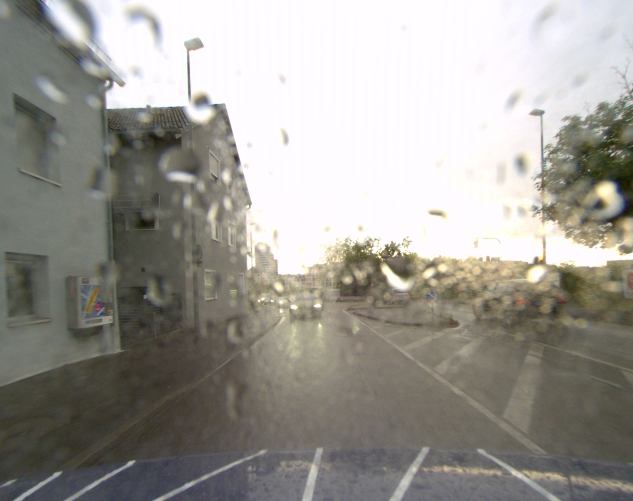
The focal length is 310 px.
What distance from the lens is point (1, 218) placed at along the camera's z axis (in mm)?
5125

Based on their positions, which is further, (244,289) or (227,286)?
(244,289)

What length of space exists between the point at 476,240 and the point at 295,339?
2908 cm

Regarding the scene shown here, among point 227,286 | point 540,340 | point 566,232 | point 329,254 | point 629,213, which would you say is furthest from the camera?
point 329,254

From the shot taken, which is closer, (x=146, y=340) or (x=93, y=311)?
(x=93, y=311)

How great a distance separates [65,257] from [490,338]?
34.9ft

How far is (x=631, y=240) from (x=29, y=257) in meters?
17.2

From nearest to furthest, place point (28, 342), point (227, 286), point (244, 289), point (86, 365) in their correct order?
1. point (28, 342)
2. point (86, 365)
3. point (227, 286)
4. point (244, 289)

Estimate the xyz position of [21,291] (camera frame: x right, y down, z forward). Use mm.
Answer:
(-5256, 761, 5620)

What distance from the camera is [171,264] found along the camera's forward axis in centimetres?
1164

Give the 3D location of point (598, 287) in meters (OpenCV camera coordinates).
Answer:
(18.20, 2.46, 19.89)

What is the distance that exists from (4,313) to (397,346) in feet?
26.8

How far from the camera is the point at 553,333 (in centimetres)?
897

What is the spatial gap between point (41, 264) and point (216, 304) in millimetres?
9134

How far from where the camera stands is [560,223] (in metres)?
12.2

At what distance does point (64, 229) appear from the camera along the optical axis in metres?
6.32

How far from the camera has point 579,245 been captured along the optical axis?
12.4 metres

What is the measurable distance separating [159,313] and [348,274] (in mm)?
55605

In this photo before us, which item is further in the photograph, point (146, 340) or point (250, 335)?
point (250, 335)

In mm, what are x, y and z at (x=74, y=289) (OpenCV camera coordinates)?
(-4617, 767, 5992)

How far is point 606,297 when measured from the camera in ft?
56.7

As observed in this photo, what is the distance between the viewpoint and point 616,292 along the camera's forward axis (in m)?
16.9

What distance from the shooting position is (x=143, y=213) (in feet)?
36.7
